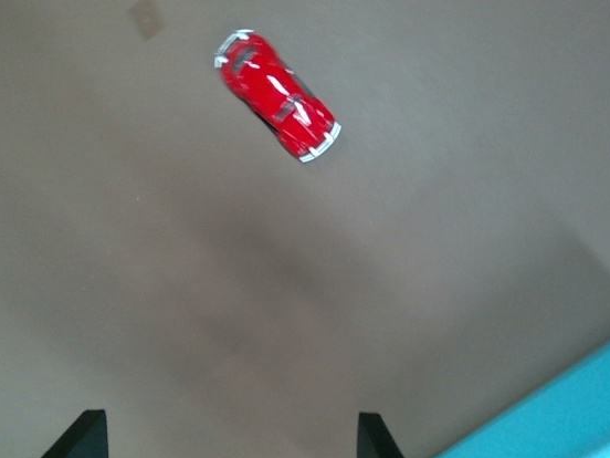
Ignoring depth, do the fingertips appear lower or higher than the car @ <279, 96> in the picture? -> lower
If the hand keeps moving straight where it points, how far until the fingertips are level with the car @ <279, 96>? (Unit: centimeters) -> roughly 19.5 centimeters
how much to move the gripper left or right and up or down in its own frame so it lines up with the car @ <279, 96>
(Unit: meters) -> right: 0.024 meters, then up: 0.173 meters
